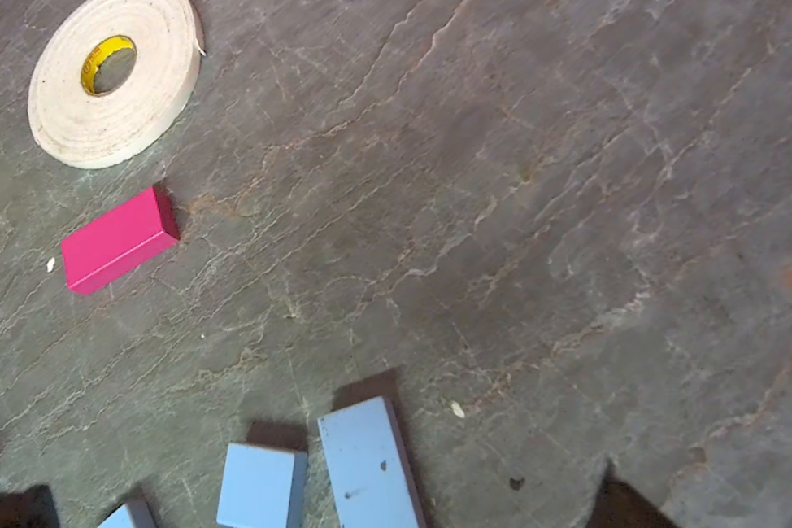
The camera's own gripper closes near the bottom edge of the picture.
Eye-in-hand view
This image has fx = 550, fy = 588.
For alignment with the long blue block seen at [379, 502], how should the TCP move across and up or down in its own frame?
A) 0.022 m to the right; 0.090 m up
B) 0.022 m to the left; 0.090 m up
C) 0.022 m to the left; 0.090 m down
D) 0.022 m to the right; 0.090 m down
D
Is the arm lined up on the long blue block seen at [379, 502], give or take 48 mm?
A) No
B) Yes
A
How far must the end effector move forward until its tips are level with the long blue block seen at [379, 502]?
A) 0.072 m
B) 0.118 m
A
